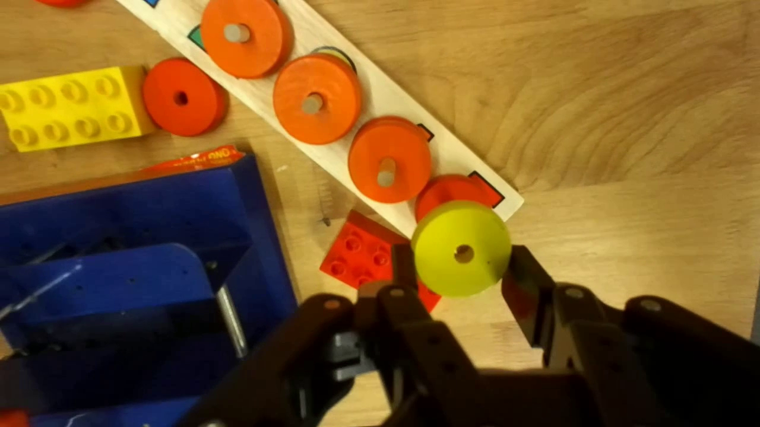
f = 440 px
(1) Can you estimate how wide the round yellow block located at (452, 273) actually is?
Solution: ~3.5 centimetres
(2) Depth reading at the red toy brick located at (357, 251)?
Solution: ~22.3 centimetres
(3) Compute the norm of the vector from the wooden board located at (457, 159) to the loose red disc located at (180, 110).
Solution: ~13.6 centimetres
